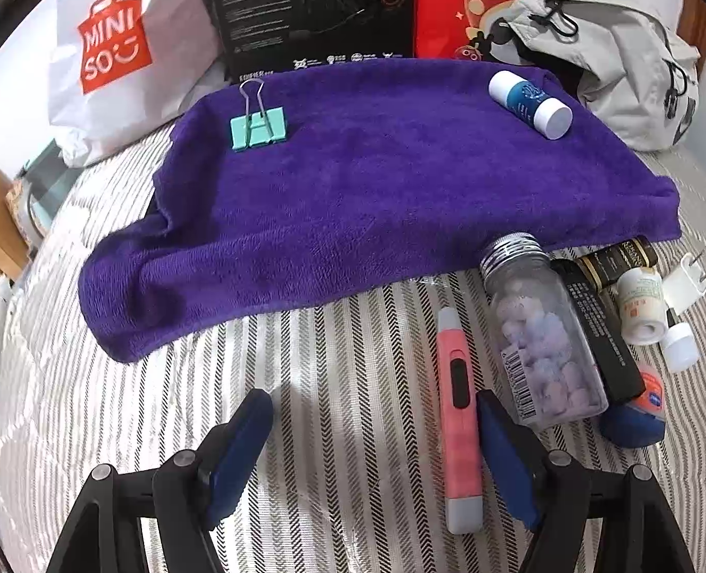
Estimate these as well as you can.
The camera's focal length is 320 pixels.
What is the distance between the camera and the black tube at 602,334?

Approx. 103 millimeters.

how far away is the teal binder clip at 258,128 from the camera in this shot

Approx. 211 millimeters.

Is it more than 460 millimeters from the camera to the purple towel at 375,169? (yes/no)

No.

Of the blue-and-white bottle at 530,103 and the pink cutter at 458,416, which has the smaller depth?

The pink cutter.

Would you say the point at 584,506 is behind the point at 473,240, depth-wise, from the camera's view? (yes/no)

No.

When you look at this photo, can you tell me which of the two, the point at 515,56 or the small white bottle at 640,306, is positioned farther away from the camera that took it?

The point at 515,56.

